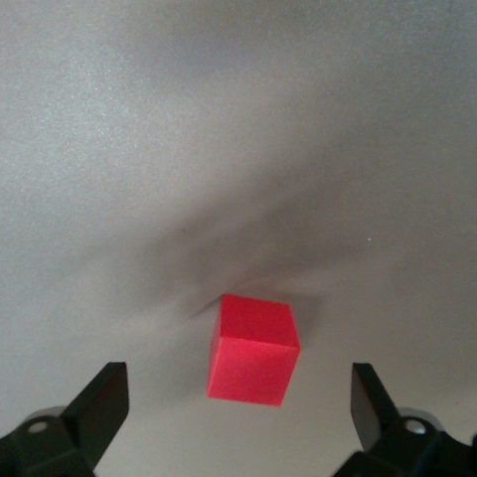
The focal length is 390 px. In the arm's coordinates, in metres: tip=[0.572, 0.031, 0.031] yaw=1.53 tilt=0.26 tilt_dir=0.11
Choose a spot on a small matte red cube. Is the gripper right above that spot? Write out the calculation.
Small matte red cube: at (255, 347)
Spot straight below the gripper: (240, 380)
Error right in the picture ≈ 0.007 m
Error up in the picture ≈ 0.017 m
Picture right, in the arm's axes = (cos(yaw), sin(yaw)) = (cos(1.53), sin(1.53)) = (0.041, 0.999)
Picture up, in the arm's axes = (-sin(yaw), cos(yaw)) = (-0.999, 0.041)
Move = error right × picture right + error up × picture up = 0.007 × (0.041, 0.999) + 0.017 × (-0.999, 0.041) = (-0.017, 0.008) m
Target = tip + move = (0.572, 0.031) + (-0.017, 0.008) = (0.555, 0.039) m
Distance to move = √((-0.017)² + 0.008²) = 0.019 m
Lined up (within 0.02 m)? 0.019 < 0.02, so yes
